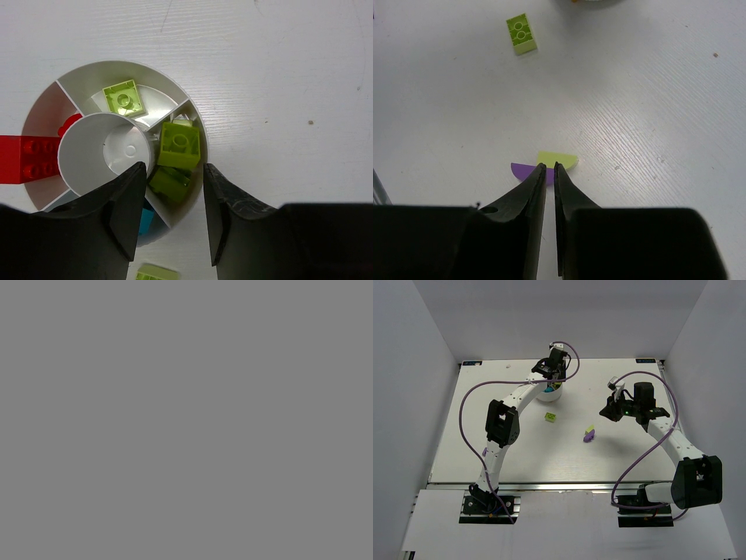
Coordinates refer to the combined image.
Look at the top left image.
How far is it from the cyan brick at column 146, row 220 over to the point at column 179, row 100?
10.2 centimeters
Find the distance between the point at column 295, row 19 and the red brick at column 29, row 159.
31.1 centimeters
How far is it from the point at column 149, row 15 over to the point at column 135, row 41?
3.4 centimeters
What's the distance to the point at column 30, row 74 from the camera position?
26.5 centimeters
I'm wondering how far the point at column 76, row 145 is from the point at column 30, row 74.
16.5 centimeters
Which is farther out, the cyan brick at column 146, row 220 or the red brick at column 29, row 159?
The cyan brick
How far away from the viewer does the point at column 135, row 41 sit?
26.8 centimeters
Looking at this photo, what's the depth of the point at column 179, row 100?
19.3 centimeters
